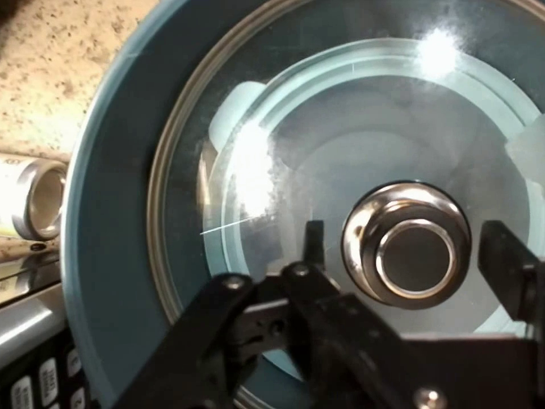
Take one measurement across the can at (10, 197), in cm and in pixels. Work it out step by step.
True size ≈ 5.1 cm
Edge pixels: (5, 236), (16, 155)
Size in the image = √((16 − 5)² + (236 − 155)²) = 82 px
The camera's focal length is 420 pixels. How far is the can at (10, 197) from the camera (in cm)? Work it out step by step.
Distance from the camera = focal length × true size ÷ size in the image = 420 × 5.1 ÷ 82 = 26.1 cm
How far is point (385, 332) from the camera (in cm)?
8.9
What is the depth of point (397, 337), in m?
0.088
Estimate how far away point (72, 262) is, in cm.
17.3
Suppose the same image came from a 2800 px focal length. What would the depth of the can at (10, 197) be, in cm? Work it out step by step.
Distance from the camera = focal length × true size ÷ size in the image = 2800 × 5.1 ÷ 82 = 174.1 cm
